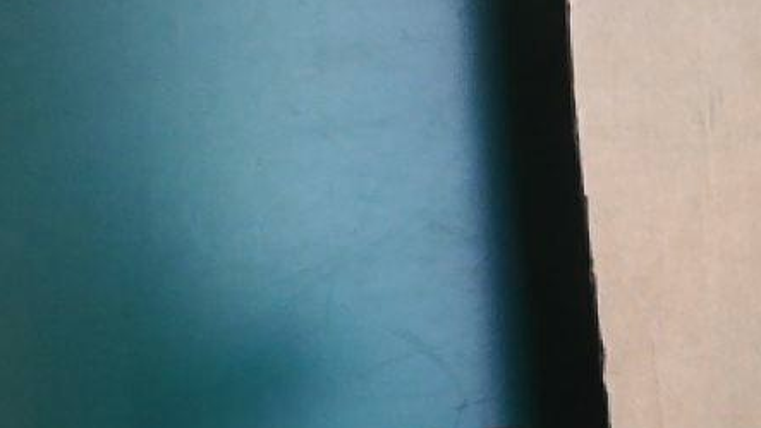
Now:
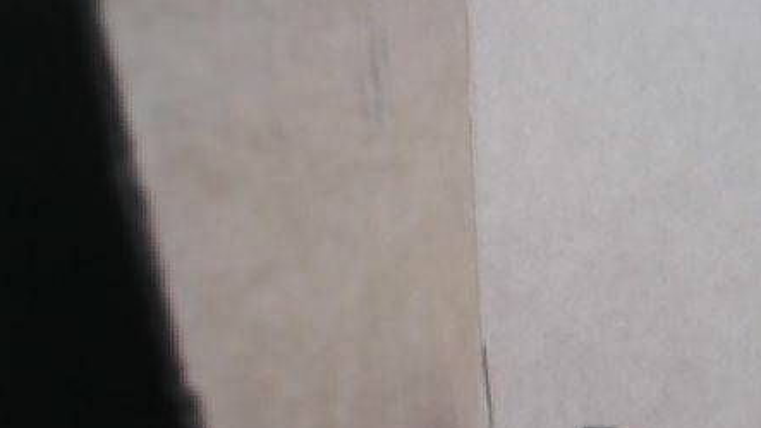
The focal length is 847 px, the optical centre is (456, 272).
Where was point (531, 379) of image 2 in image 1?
out of view
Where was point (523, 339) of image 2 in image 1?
out of view
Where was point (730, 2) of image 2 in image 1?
out of view
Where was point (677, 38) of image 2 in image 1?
out of view
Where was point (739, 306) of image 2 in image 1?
out of view
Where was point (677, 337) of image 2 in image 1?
out of view
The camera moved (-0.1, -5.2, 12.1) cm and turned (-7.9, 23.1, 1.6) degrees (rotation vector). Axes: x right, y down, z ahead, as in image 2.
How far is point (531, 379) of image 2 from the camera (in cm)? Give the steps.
Match in image 1: out of view, so can't triangulate
Depth ≈ 18.1 cm
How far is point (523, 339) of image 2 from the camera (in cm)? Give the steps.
Match in image 1: out of view, so can't triangulate
Depth ≈ 17.6 cm
